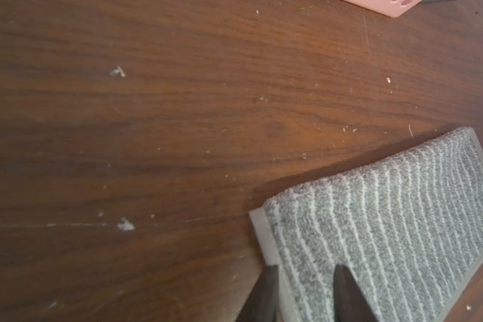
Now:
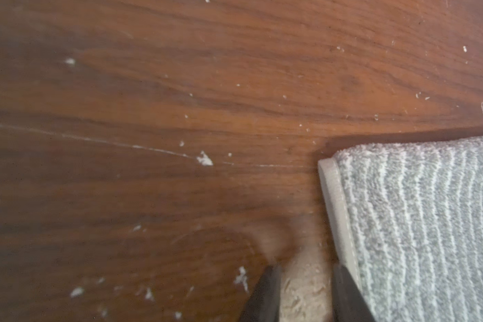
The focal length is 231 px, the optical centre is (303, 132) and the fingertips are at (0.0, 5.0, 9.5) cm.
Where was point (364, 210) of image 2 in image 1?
[297, 247]
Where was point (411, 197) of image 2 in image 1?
[344, 222]
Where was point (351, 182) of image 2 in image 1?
[281, 226]
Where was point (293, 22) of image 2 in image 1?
[214, 82]
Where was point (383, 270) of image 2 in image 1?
[320, 298]
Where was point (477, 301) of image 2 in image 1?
[419, 299]
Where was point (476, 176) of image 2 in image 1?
[403, 188]
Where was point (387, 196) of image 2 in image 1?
[319, 228]
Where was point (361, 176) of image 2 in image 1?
[291, 217]
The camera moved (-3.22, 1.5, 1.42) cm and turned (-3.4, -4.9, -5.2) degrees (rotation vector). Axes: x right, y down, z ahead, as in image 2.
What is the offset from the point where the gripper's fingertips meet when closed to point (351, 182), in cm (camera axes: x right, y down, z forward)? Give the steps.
Match in image 1: (281, 226)
Lens distortion: small
Without the rotation = (281, 226) rotated by (3.4, 4.9, 5.2) degrees = (293, 208)
Disparity in x = 293 - 351 = -58 px
Pixels from centre = 293 - 303 = -10 px
Depth = (focal length × move right - pixels from centre × move ahead) / disparity = (231 × (-3.22) - (-10) × 1.42) / (-58) = (-743.82 - (-14.2)) / (-58) = -729.62 / (-58) = 12.6 cm
Right of the camera ≈ 2.6 cm
Down from the camera ≈ 2.5 cm
From the fingertips = (right, down, depth) - fingertips = (2.6, 2.5, 12.6) - (0.0, 5.0, 9.5) = (2.6, -2.5, 3.1) cm
Would the fingertips close on that exact spot? no
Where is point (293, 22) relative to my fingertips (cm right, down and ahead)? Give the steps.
Match in image 1: (214, 82)
Lens distortion: small
Without the rotation = (214, 82) rotated by (3.4, 4.9, 5.2) degrees = (240, 62)
Disparity in x = 240 - 293 = -53 px
Pixels from centre = 240 - 303 = -63 px
Depth = (focal length × move right - pixels from centre × move ahead) / disparity = (231 × (-3.22) - (-63) × 1.42) / (-53) = (-743.82 - (-89.46)) / (-53) = -654.36 / (-53) = 12.3 cm
Right of the camera ≈ -0.5 cm
Down from the camera ≈ -5.5 cm
From the fingertips = (right, down, depth) - fingertips = (-0.5, -5.5, 12.3) - (0.0, 5.0, 9.5) = (-0.5, -10.5, 2.8) cm
Would the fingertips close on that exact spot? no
